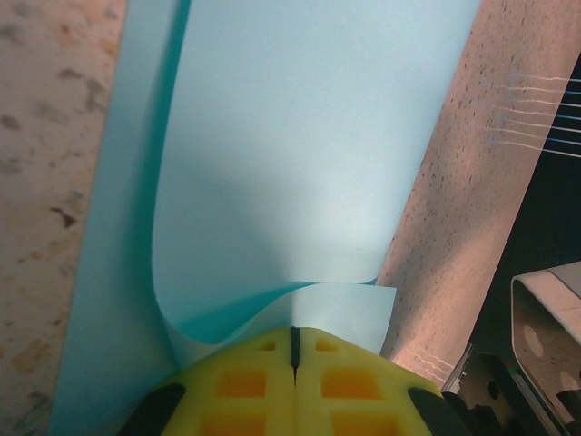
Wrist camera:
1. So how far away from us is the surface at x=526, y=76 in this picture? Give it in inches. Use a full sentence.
Measured from the camera, the surface at x=526, y=76 is 9.4 in away.
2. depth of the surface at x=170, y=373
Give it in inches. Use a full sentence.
The range from the camera to the surface at x=170, y=373 is 2.6 in.
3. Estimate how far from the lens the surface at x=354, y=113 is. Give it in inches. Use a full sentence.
From the viewpoint of this photo, the surface at x=354, y=113 is 3.4 in away.
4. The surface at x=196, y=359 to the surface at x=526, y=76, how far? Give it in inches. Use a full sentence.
The Euclidean distance from the surface at x=196, y=359 to the surface at x=526, y=76 measures 10.9 in.
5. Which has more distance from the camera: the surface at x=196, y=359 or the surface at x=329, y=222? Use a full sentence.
Checking the surface at x=329, y=222 against the surface at x=196, y=359, the farther from the camera turns out to be the surface at x=329, y=222.
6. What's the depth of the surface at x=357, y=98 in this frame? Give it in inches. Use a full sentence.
The depth at the surface at x=357, y=98 is 3.3 in.
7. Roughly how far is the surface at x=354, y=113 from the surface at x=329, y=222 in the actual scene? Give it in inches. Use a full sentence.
A straight line from the surface at x=354, y=113 to the surface at x=329, y=222 would be 1.1 in long.
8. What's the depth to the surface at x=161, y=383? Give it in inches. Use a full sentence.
From the lens, the surface at x=161, y=383 is about 2.5 in away.
